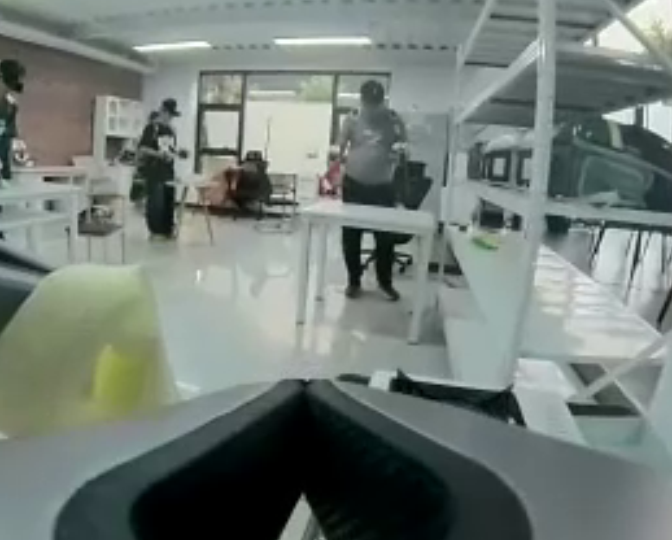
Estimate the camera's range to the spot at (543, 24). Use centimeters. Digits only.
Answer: 81.3
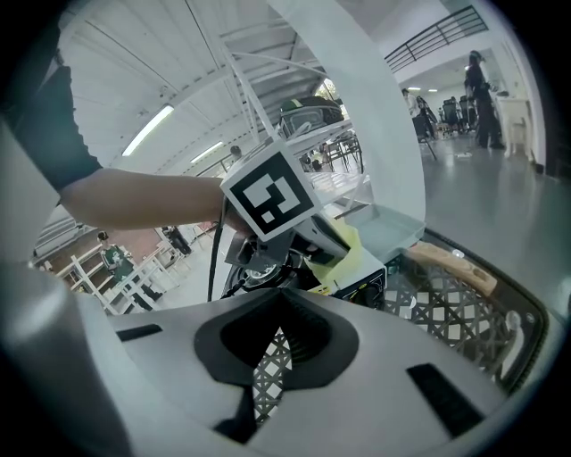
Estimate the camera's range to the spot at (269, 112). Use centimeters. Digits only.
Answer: 102.3
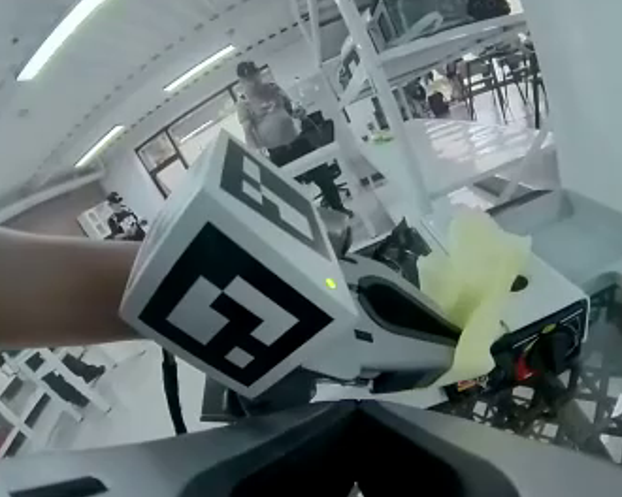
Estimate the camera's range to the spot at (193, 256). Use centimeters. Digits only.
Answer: 8.4
